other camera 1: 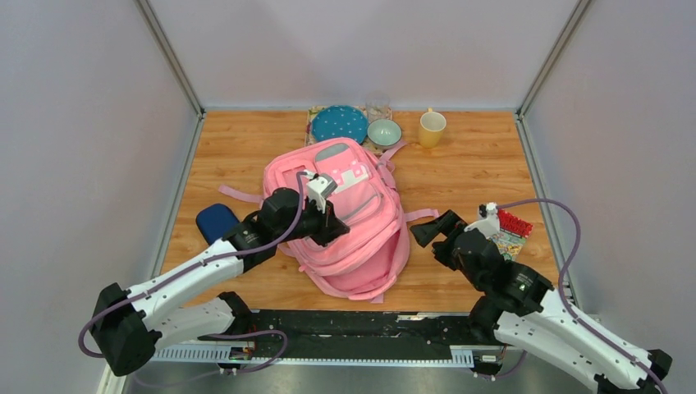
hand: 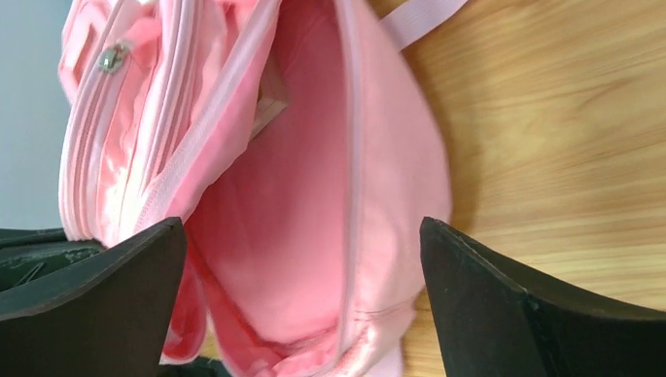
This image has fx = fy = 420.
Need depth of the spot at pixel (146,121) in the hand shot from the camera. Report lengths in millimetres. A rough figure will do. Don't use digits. two hundred one millimetres
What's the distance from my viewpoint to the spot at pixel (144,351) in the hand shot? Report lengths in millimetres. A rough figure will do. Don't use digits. one hundred five millimetres
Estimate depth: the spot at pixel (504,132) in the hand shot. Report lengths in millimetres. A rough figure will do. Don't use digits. two hundred sixty millimetres
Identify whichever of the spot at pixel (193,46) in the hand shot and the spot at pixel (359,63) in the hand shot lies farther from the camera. the spot at pixel (359,63) in the hand shot
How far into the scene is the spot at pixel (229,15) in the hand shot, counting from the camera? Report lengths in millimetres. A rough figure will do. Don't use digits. two hundred sixteen millimetres
